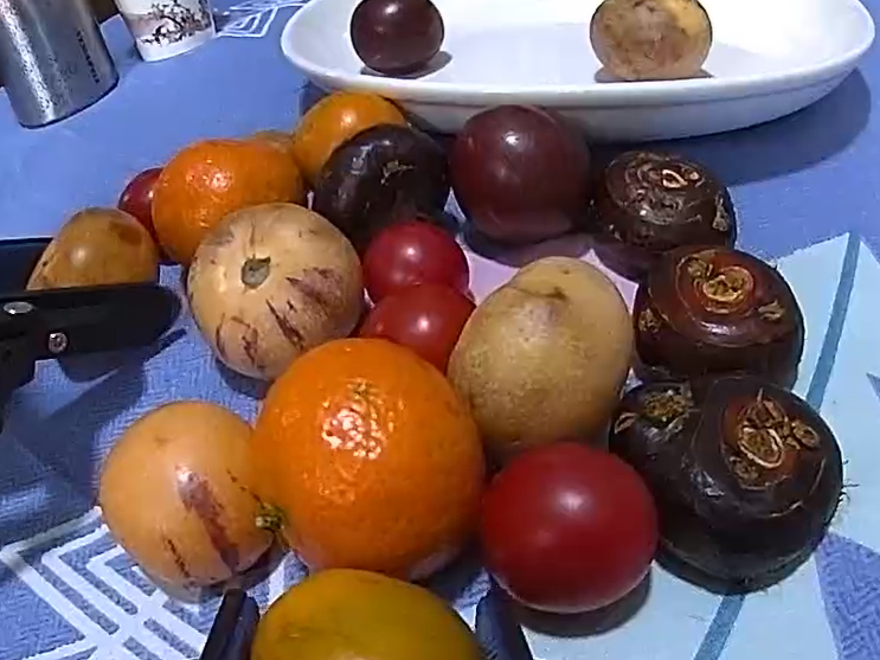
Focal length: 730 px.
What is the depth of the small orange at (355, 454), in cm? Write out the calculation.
Real span ≈ 4.1 cm
Edge pixels: (254, 443), (483, 469)
Span in pixels = √((483 - 254)² + (469 - 443)²) = 230 px
Distance = focal length × real span / span in pixels = 730 × 4.1 / 230 = 13.0 cm
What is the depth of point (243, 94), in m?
0.337
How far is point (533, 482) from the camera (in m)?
0.120
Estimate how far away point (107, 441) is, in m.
0.190
